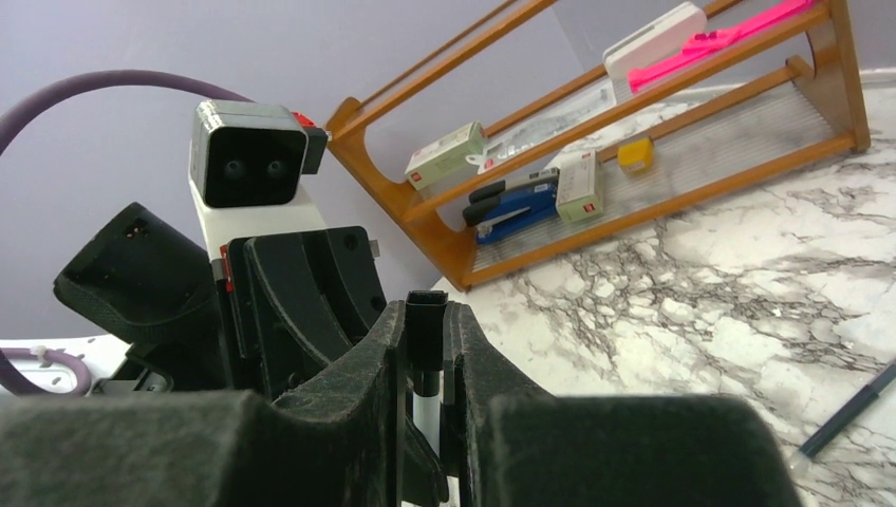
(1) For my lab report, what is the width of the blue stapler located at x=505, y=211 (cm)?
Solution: 6.2cm.
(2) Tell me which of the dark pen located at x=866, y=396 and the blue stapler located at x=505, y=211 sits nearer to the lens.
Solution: The dark pen.
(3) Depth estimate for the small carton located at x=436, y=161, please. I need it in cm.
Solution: 61.2cm.
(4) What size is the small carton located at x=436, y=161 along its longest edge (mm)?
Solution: 124mm.
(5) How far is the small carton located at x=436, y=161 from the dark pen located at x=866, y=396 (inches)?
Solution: 19.0in.
